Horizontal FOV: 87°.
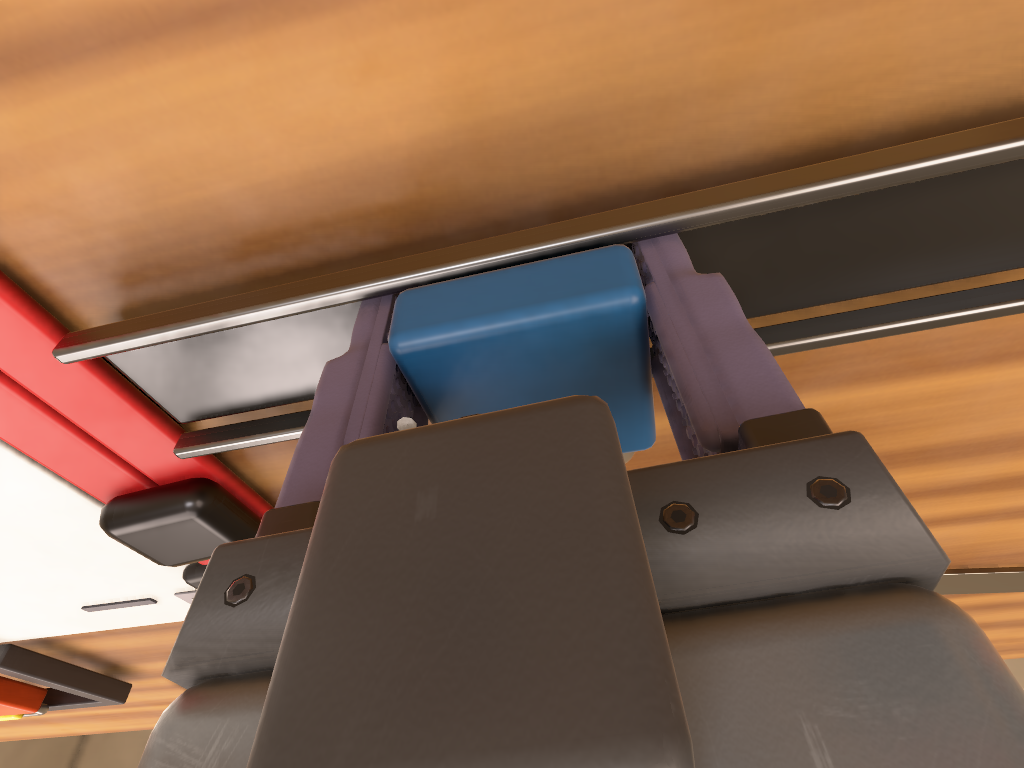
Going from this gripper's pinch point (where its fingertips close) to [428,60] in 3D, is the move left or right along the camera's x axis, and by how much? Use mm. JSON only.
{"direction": "left", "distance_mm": 22}

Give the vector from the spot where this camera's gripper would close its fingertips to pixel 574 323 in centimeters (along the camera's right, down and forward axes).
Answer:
(1.1, 1.2, -3.8)

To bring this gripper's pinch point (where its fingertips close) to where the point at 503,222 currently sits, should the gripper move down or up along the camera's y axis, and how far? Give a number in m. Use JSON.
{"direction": "up", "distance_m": 0.022}

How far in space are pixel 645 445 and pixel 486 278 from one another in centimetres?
6.6

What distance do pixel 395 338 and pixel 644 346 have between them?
0.188ft

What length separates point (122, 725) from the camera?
2.075ft

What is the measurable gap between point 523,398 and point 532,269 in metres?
0.032

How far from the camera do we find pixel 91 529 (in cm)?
26.7

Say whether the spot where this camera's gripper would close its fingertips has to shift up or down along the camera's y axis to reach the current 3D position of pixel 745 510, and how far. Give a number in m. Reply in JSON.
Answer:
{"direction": "down", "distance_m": 0.040}

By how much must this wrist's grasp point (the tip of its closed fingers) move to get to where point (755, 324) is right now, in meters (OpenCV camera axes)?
(0.082, 0.004, 0.030)

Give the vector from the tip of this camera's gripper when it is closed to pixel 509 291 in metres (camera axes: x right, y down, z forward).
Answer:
(-0.003, 0.004, -0.033)

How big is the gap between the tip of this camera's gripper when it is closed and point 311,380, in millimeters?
81

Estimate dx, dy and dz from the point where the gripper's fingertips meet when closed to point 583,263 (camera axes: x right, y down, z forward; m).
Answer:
(0.014, -0.003, -0.033)

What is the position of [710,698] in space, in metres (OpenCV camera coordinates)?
(0.019, 0.030, 0.052)

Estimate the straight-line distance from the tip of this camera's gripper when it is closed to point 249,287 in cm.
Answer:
8.7

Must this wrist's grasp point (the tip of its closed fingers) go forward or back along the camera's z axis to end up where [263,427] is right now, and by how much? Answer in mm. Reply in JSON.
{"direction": "forward", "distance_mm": 36}

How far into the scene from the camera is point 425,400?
5.36 inches

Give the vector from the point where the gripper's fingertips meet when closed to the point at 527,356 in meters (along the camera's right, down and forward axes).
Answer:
(0.001, 0.019, -0.031)

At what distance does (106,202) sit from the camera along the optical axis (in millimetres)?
148

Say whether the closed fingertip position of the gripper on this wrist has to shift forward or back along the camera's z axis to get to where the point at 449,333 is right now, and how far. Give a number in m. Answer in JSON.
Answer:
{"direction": "back", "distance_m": 0.035}
